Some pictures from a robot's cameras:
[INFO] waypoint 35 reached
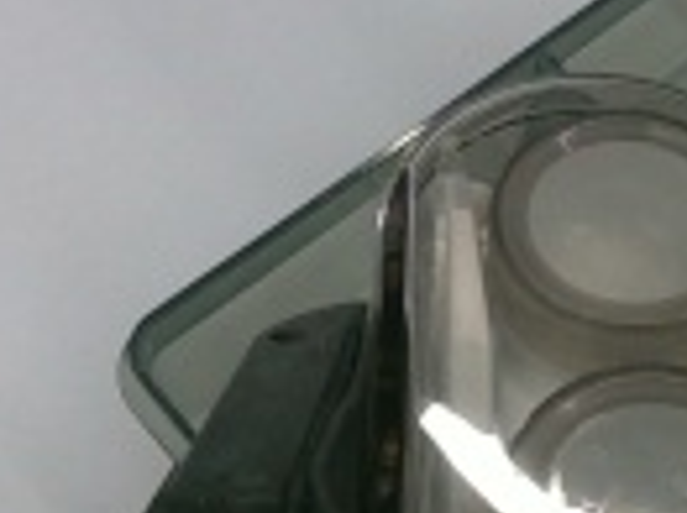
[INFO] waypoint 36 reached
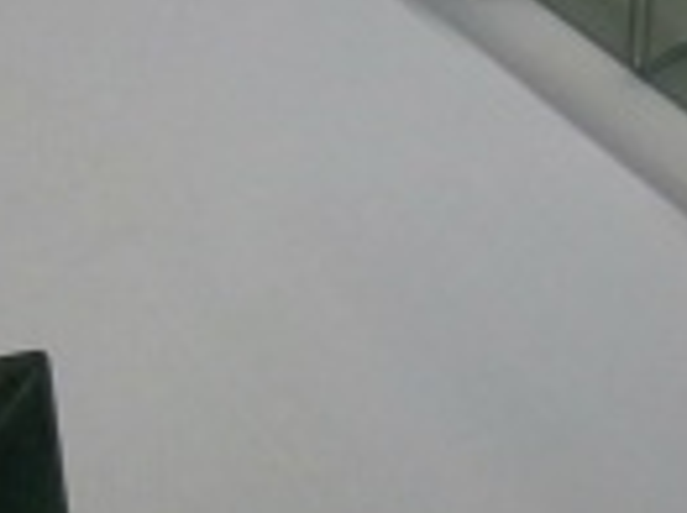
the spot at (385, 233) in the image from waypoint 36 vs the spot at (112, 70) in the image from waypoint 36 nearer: The spot at (385, 233) in the image from waypoint 36
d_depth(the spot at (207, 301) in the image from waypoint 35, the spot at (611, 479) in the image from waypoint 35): 0.055 m
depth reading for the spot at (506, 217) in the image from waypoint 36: 0.221 m
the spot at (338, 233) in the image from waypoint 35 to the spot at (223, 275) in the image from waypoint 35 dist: 0.015 m
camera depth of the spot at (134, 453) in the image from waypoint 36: 0.198 m
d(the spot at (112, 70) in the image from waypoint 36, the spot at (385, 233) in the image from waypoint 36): 0.080 m
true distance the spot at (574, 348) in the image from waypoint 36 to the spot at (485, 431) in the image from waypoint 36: 0.023 m
